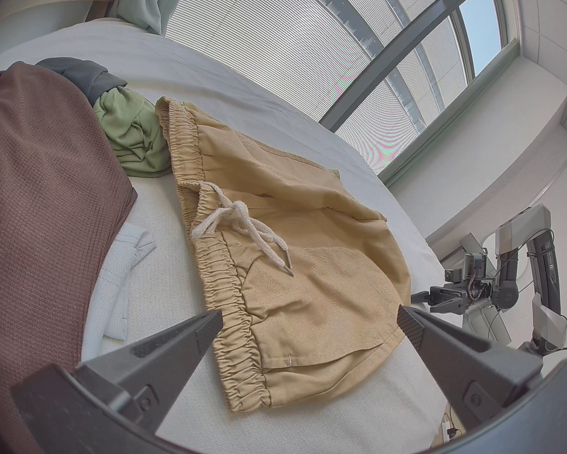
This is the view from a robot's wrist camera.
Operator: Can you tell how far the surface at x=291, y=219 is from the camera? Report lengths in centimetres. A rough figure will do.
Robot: 26cm
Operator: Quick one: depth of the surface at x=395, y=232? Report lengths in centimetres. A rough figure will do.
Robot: 57cm
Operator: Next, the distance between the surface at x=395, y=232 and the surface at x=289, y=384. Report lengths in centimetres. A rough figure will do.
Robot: 60cm
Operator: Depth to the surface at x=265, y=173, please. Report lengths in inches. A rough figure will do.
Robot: 8in
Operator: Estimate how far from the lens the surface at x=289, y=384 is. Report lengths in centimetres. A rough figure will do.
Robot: 11cm
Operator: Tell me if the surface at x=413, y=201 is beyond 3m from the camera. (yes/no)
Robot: no
